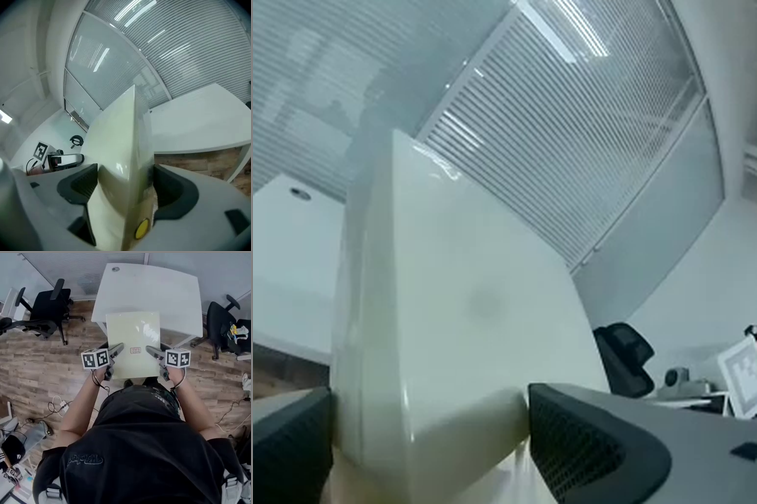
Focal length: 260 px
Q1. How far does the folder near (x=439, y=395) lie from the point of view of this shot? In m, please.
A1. 0.07

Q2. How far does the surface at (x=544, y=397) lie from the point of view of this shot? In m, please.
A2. 0.08

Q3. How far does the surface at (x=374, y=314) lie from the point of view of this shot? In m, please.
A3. 0.07

